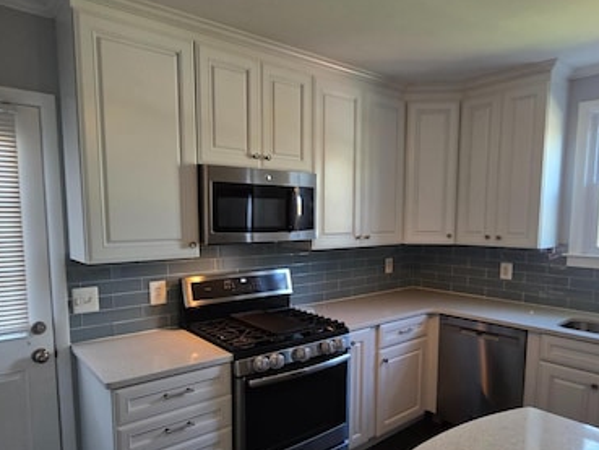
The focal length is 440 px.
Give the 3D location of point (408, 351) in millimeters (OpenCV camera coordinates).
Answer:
(721, 843, 2819)

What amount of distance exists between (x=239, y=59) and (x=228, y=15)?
237mm

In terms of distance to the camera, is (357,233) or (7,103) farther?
(357,233)

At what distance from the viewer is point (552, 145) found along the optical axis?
2799 mm

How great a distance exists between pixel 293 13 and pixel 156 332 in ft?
5.65

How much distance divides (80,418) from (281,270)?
53.4 inches

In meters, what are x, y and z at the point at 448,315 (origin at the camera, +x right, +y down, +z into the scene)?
(1.00, 0.61, 2.86)

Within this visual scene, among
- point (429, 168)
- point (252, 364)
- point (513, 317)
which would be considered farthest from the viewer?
point (429, 168)

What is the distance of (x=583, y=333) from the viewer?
7.45 feet

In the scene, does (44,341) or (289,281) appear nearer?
(44,341)

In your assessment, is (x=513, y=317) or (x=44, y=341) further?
(x=513, y=317)

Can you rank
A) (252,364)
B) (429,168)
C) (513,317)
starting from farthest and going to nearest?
(429,168) > (513,317) > (252,364)

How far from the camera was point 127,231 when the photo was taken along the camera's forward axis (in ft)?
6.71

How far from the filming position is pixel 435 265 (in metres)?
3.61

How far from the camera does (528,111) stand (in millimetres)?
2818

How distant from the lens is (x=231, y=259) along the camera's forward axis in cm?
265

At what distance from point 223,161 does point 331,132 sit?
0.80 metres

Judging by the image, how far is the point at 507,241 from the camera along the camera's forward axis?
9.51 feet

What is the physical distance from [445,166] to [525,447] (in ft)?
7.58

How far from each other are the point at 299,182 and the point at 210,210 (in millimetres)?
582

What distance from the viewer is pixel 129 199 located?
2.05 meters

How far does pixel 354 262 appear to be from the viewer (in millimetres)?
3322

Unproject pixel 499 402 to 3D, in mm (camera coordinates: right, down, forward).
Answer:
(1235, 1097, 2585)
